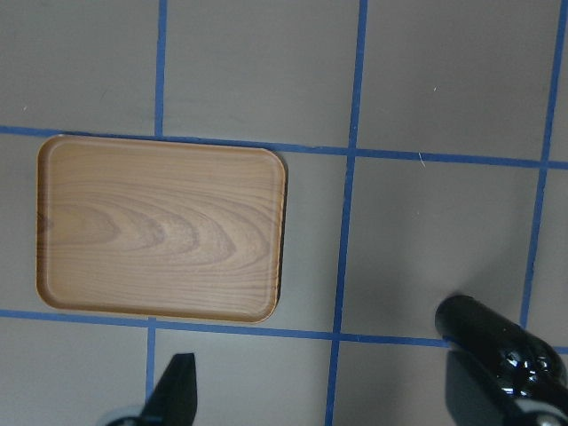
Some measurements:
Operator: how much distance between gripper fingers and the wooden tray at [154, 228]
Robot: 0.413 metres
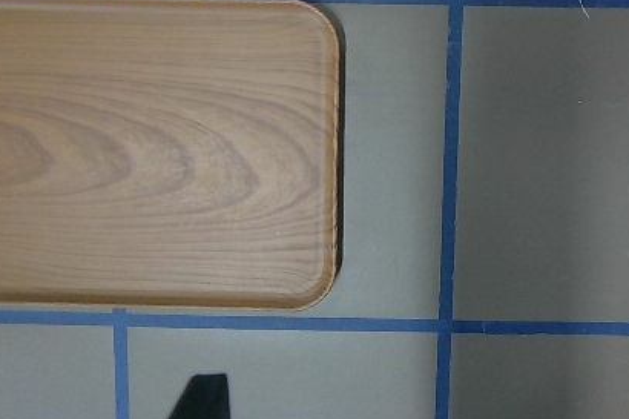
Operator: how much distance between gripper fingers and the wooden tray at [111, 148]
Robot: 0.415 metres
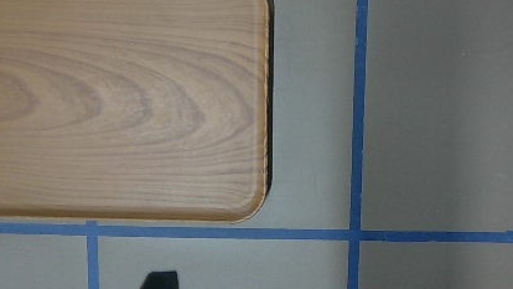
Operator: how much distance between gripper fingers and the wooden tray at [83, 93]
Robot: 0.415 metres
